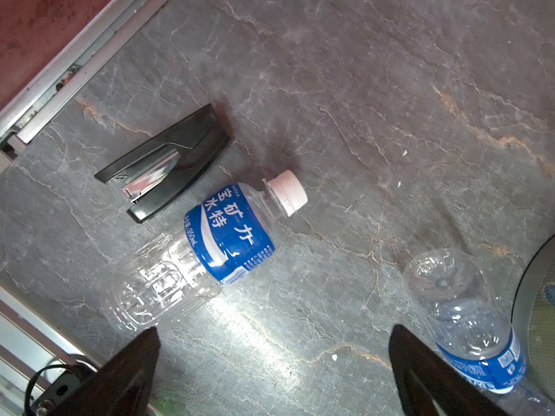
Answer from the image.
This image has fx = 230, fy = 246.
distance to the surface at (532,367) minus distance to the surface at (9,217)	72 mm
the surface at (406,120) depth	232 mm
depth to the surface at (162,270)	157 mm
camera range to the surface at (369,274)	244 mm
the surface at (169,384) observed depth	227 mm
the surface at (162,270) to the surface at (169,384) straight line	144 mm
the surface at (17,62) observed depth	204 mm
